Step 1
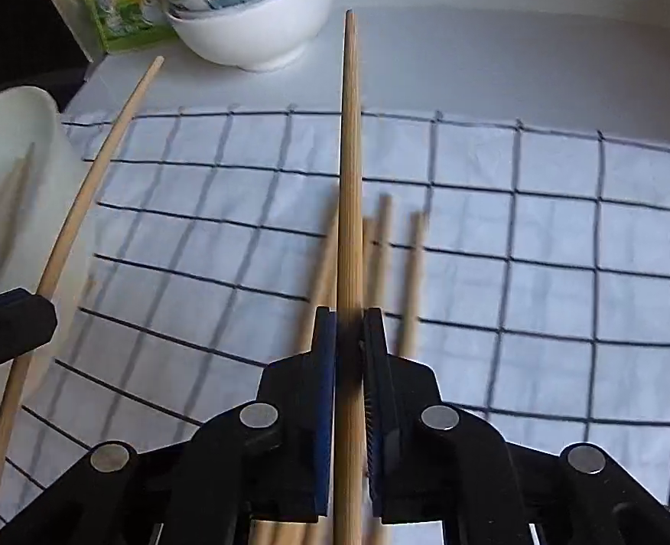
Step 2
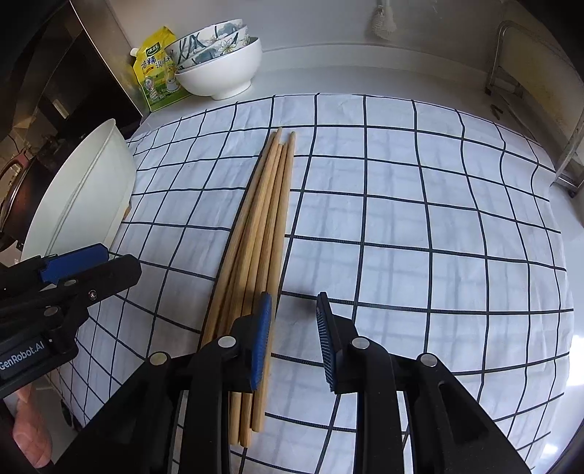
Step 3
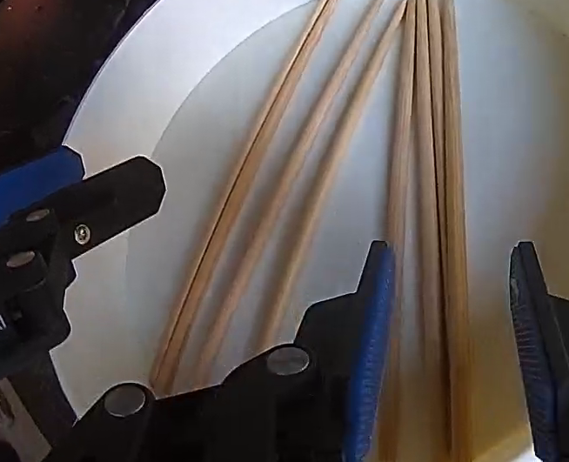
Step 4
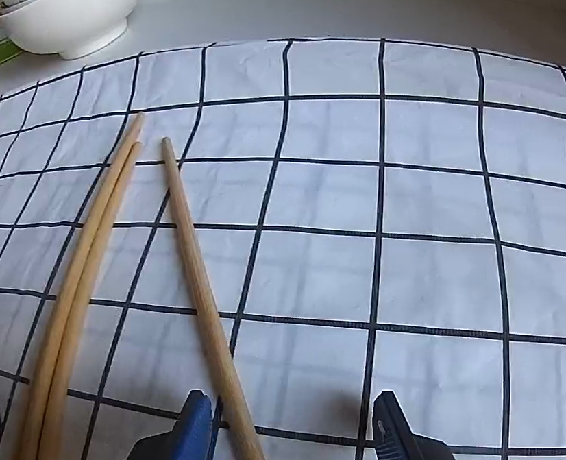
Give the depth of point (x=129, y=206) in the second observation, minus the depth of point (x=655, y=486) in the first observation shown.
5.1 cm.
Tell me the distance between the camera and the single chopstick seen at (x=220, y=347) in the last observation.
13.8 cm.
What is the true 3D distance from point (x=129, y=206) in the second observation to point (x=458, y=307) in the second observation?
32.0 cm.
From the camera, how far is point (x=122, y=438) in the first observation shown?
22.3 cm.
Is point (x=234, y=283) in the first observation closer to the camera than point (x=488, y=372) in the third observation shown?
No.
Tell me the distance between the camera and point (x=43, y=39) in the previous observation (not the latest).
30.0 cm.
